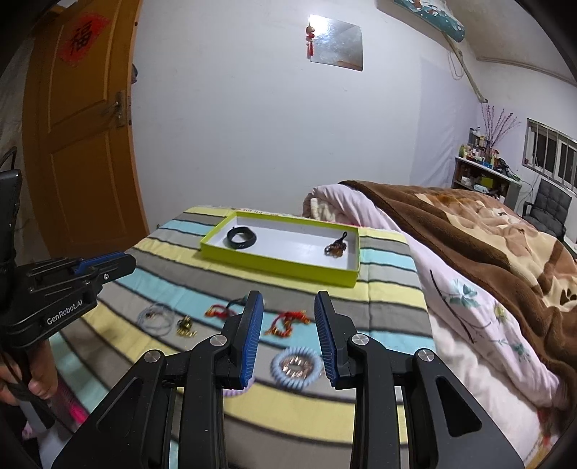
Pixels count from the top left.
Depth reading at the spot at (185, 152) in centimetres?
117.4
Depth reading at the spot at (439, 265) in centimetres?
44.4
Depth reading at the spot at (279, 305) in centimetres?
30.4
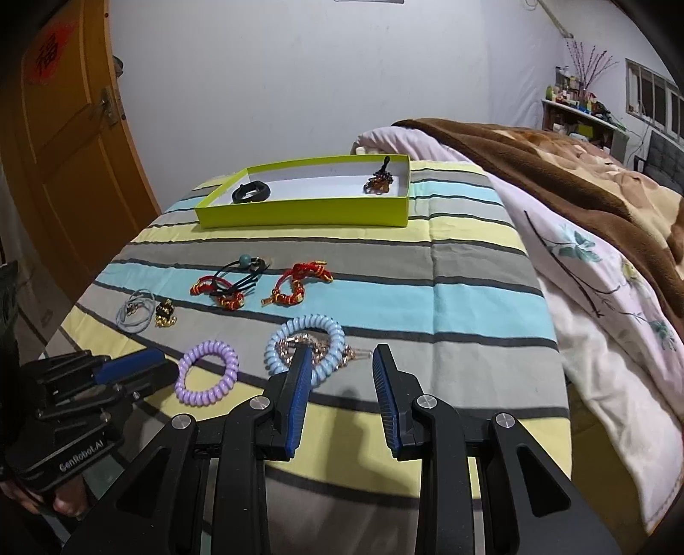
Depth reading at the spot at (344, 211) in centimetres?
26.4
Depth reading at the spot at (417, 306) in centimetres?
18.3
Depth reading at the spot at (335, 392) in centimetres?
14.6
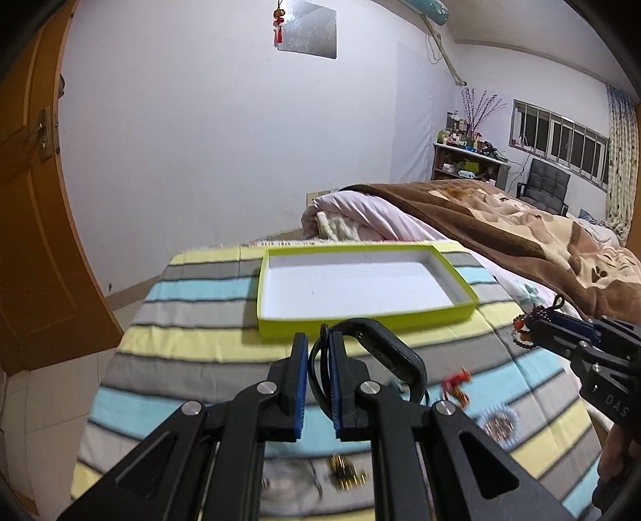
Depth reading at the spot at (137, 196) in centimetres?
86.6
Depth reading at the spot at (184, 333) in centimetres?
26.2
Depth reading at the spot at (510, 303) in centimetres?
30.4
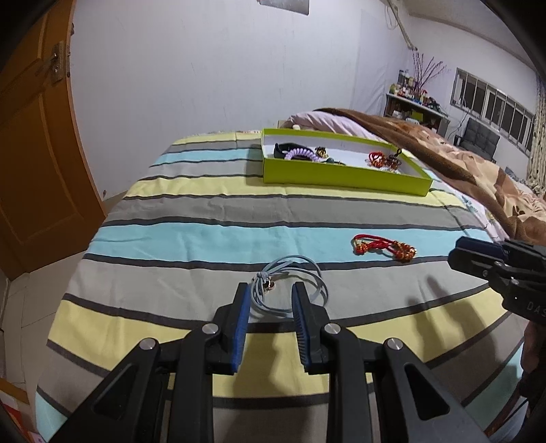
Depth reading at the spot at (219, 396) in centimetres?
9.3
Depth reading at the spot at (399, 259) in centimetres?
17.8
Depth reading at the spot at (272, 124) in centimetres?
132.7
